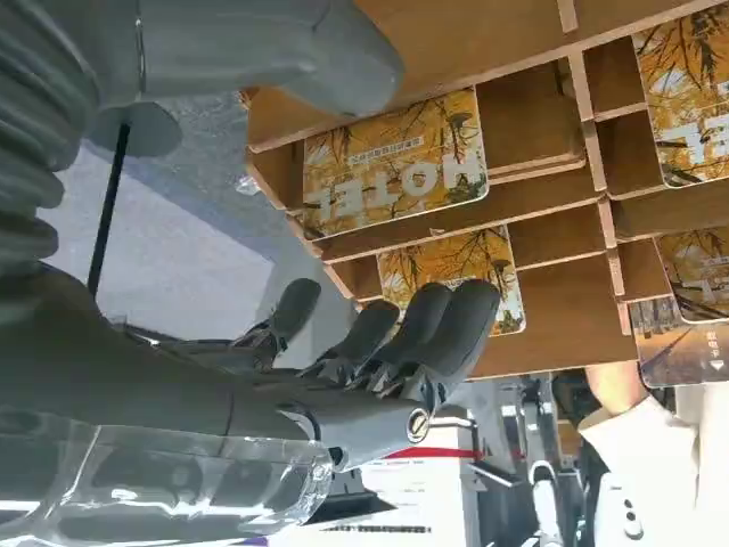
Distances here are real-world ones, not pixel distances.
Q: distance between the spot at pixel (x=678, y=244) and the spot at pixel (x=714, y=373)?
2.7 inches

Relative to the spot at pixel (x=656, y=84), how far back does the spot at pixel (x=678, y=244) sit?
1.2 inches

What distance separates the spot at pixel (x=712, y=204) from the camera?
6.1 inches

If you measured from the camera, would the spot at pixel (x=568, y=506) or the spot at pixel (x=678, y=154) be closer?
The spot at pixel (x=678, y=154)

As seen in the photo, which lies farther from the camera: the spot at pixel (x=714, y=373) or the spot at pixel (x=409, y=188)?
The spot at pixel (x=714, y=373)

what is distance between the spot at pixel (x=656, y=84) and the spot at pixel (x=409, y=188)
2.8 inches

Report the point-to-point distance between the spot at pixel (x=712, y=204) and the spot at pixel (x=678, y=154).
1.8 inches

